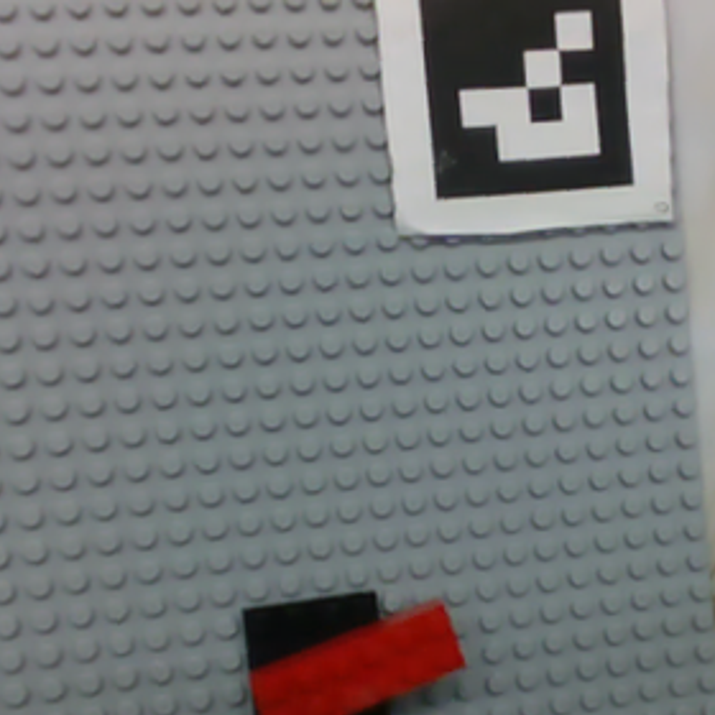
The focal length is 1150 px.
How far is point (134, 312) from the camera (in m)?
0.27
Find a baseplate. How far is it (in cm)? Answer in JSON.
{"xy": [72, 397], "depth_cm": 26.4}
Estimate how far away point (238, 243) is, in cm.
27.0
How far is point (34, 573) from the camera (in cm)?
26.3
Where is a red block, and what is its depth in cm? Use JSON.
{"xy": [384, 660], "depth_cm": 26.9}
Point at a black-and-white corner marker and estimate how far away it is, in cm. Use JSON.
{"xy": [527, 103], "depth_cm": 28.0}
